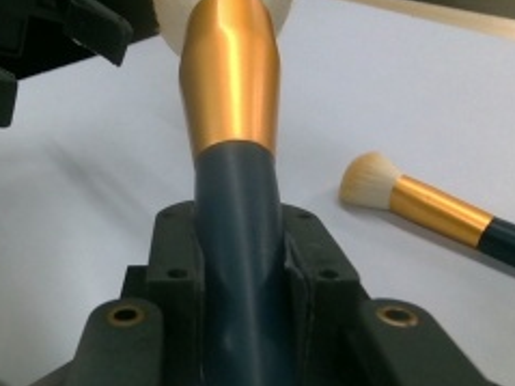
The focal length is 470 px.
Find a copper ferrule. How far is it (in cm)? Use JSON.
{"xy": [421, 203], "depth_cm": 23.1}
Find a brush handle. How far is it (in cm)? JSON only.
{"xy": [509, 242], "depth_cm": 20.7}
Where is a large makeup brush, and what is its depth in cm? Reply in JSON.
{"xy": [378, 186], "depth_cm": 24.2}
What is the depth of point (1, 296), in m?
0.247
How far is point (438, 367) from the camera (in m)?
0.057
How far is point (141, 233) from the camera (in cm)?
27.0
